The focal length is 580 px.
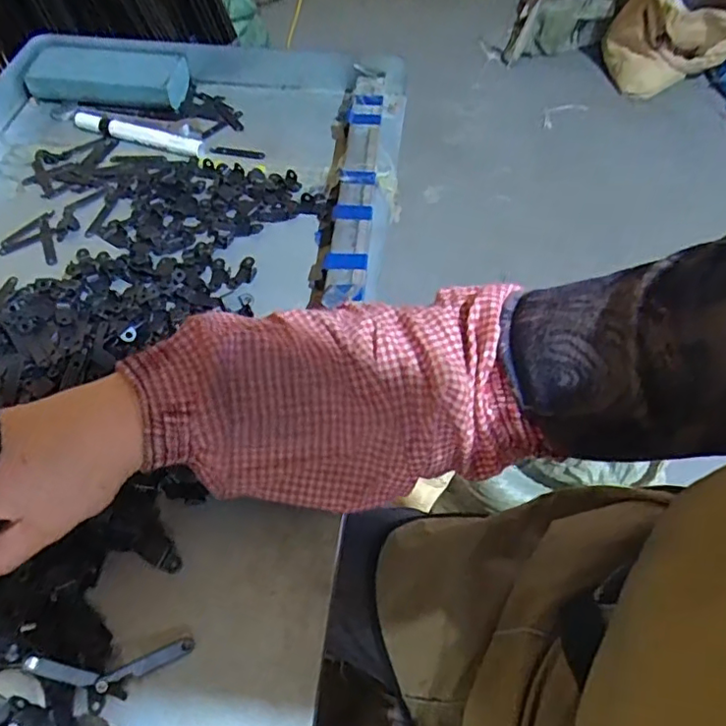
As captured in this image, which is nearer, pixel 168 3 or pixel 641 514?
pixel 641 514

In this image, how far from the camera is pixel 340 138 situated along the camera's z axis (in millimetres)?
568

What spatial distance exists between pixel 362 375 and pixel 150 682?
0.657 ft

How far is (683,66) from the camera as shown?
2.125m

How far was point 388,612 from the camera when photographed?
0.515m

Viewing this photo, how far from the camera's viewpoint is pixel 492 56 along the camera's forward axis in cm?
225.2

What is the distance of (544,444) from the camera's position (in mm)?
349

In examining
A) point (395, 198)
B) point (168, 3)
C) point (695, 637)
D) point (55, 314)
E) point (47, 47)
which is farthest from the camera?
point (168, 3)

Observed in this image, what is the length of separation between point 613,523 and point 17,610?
44.4cm

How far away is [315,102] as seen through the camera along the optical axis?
1.971ft

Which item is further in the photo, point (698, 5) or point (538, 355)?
point (698, 5)

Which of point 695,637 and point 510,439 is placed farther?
point 510,439

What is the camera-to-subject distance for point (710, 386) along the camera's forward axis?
0.882 ft

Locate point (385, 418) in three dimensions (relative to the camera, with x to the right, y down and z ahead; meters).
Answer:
(0.012, 0.031, 0.319)

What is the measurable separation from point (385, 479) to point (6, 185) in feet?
1.490

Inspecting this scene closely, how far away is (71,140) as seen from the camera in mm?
562

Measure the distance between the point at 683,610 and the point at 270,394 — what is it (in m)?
0.207

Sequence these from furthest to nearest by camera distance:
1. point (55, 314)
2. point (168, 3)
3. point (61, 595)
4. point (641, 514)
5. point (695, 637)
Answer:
point (168, 3) → point (641, 514) → point (55, 314) → point (61, 595) → point (695, 637)

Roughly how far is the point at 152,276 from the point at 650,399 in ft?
1.165

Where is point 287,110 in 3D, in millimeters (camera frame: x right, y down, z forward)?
(-78, -254, 594)

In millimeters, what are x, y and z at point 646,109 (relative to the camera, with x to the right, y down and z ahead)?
(935, -837, 2064)

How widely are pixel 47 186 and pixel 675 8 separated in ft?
7.415

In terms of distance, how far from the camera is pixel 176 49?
0.586 meters
